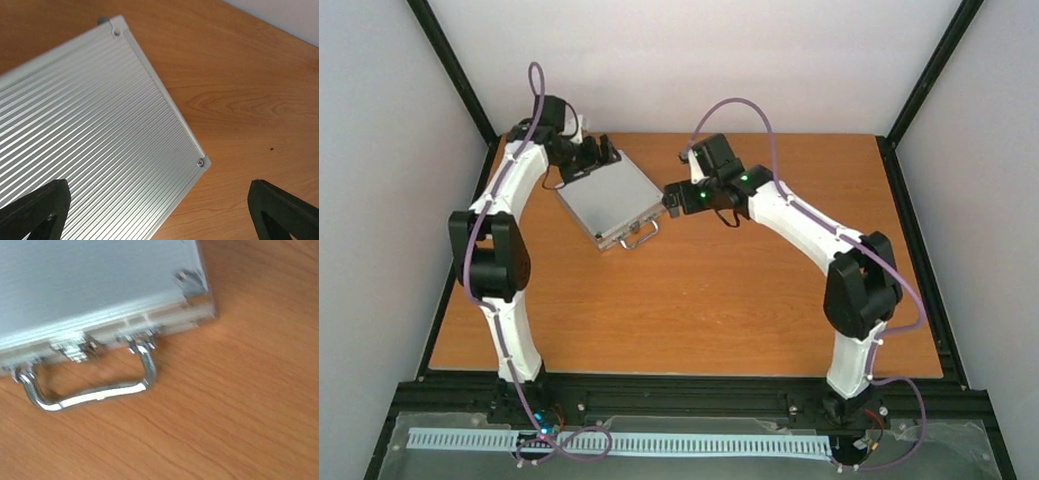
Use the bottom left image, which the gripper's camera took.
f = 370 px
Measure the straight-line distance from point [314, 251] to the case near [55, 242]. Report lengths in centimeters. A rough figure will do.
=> Roughly 19 cm in a straight line.
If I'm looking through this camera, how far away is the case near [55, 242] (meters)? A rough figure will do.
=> Somewhere near 0.25 m.
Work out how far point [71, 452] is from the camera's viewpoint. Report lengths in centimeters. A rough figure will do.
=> About 28 cm.
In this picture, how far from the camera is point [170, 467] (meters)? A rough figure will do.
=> Looks like 0.26 m.
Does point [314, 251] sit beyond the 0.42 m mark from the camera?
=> No.
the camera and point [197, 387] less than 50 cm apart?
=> Yes.
